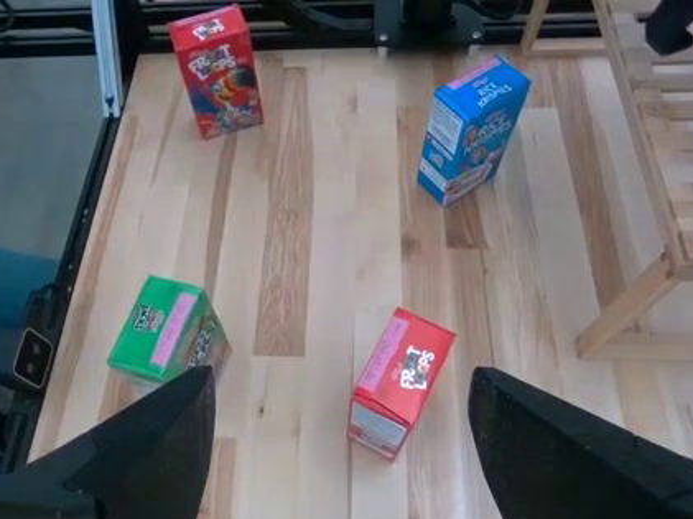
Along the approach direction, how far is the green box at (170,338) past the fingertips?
About 236 mm, forward only.
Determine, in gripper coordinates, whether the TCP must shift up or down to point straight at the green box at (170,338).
It's down.
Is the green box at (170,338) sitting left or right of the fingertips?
Left for the green box at (170,338).
